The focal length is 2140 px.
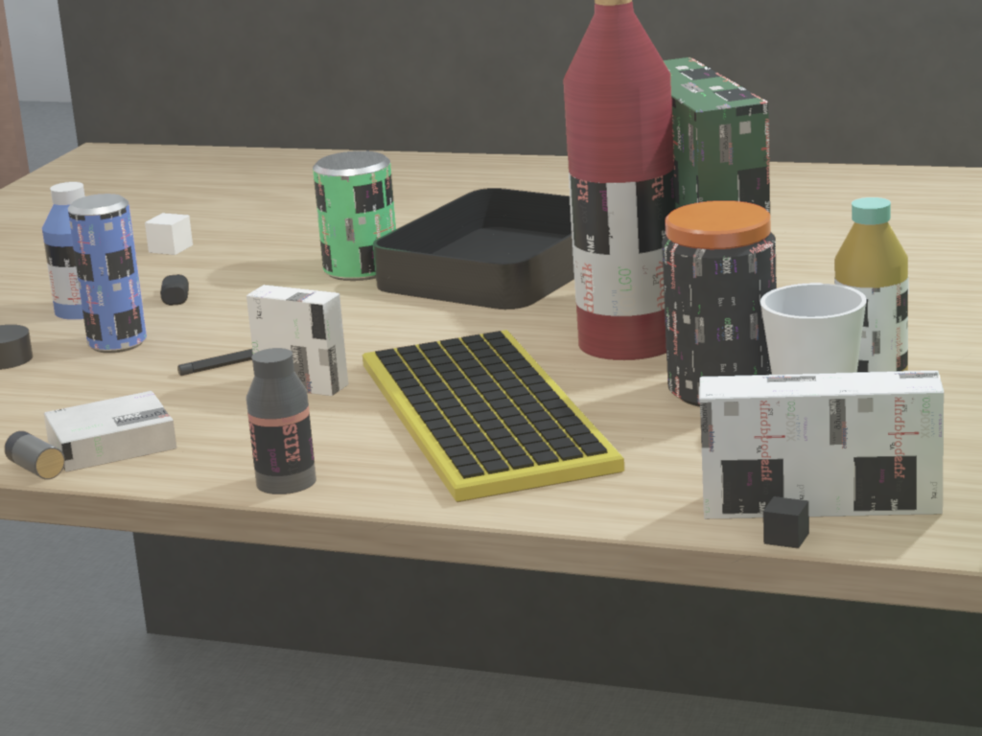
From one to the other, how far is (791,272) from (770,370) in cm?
31.3

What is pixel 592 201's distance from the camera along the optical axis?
1756mm

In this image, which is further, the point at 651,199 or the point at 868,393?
the point at 651,199

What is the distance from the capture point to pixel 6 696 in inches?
107.02

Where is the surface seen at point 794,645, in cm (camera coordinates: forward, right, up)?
(253.4, 35.9, -32.9)

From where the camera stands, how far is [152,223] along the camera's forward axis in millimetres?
2155

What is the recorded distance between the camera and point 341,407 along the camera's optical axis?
1.74 m

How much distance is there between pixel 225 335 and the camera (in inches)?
75.68

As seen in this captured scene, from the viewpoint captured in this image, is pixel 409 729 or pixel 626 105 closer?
pixel 626 105

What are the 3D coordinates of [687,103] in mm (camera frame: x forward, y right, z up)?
(1743, 160, 216)

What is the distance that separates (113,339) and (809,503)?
697 millimetres

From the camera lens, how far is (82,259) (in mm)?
1869

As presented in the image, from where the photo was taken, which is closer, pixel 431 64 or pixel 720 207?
pixel 720 207

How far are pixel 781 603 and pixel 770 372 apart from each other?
885 mm

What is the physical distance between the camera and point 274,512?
156.4cm

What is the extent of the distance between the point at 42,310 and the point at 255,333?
1.104ft

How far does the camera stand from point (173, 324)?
1961 mm
